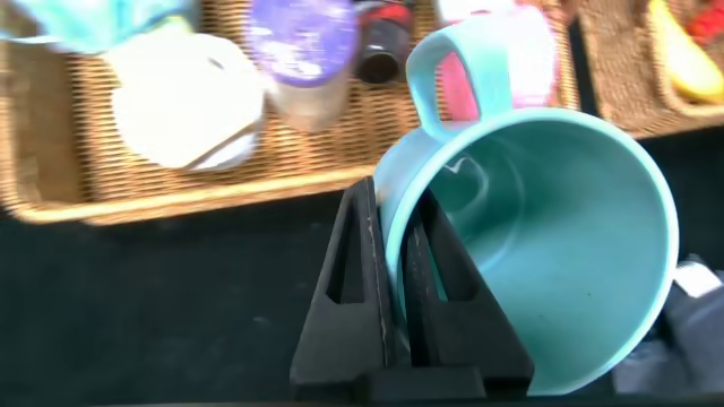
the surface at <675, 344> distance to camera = 30.5 cm.
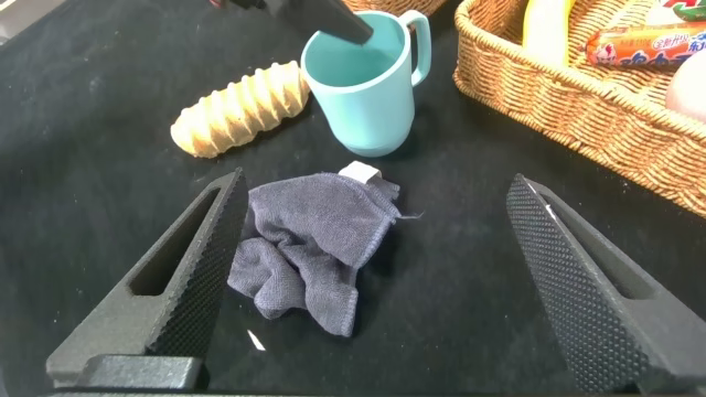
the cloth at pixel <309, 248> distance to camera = 26.0 cm.
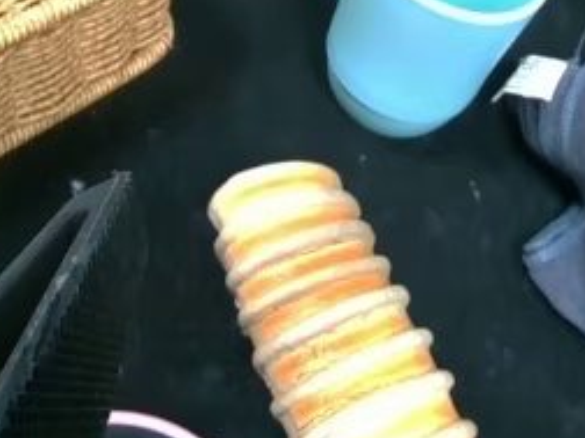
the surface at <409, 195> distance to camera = 34.1 cm.
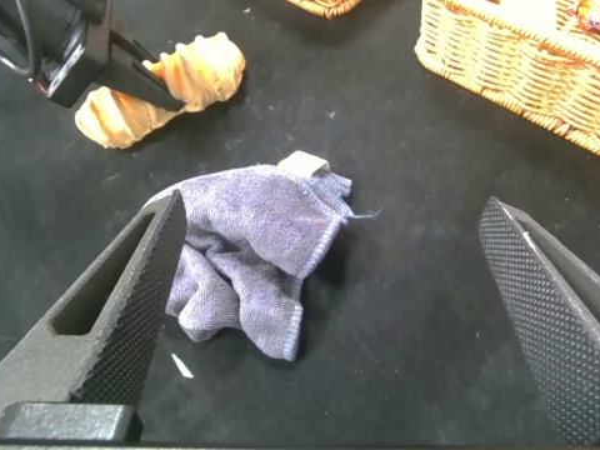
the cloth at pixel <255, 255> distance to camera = 24.3 cm.
